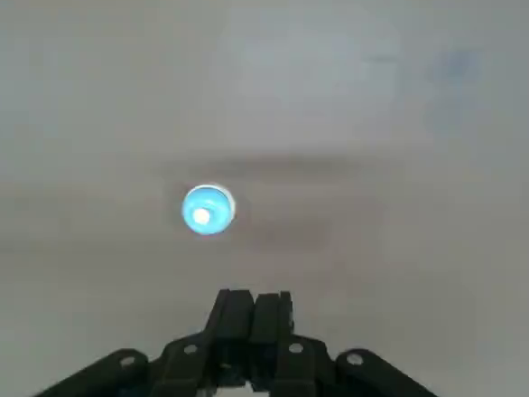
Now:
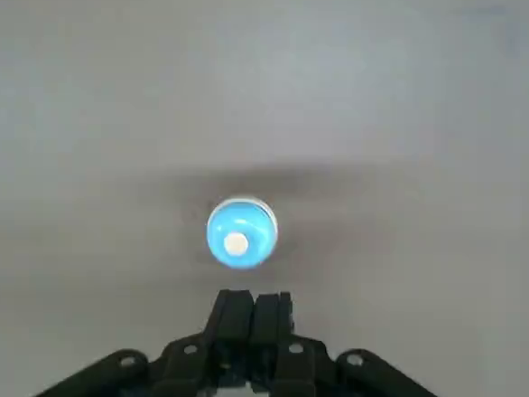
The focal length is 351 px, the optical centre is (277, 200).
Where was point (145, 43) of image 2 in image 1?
[142, 71]
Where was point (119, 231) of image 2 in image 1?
[121, 205]
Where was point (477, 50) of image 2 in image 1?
[380, 85]
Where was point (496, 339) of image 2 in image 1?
[395, 295]
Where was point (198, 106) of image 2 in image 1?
[179, 117]
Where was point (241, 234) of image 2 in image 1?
[204, 210]
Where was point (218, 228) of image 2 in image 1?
[191, 205]
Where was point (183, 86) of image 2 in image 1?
[169, 102]
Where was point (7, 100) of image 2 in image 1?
[42, 107]
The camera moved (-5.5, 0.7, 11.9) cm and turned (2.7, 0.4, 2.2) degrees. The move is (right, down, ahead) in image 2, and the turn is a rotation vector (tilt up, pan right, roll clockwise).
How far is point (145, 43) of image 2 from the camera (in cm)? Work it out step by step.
In image 1: (142, 71)
Lens distortion: small
With the camera's turn undone = (142, 71) rotated by (-2.7, -0.4, -2.2) degrees = (137, 94)
Parallax in y = 94 - 43 = 51 px
Pixels from centre = 94 - 200 = -106 px
Depth = (focal length * move down - pixels from centre * move ahead) / parallax = (351 * 0.7 - (-106) * 11.9) / 51 = (245.7 - (-1261.4)) / 51 = 1507.1 / 51 = 29.6 cm
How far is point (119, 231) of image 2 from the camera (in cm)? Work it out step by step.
In image 1: (121, 205)
Lens distortion: small
With the camera's turn undone = (121, 205) rotated by (-2.7, -0.4, -2.2) degrees = (118, 228)
Parallax in y = 228 - 231 = -3 px, too small to triangulate
Depth ≈ 32.9 cm
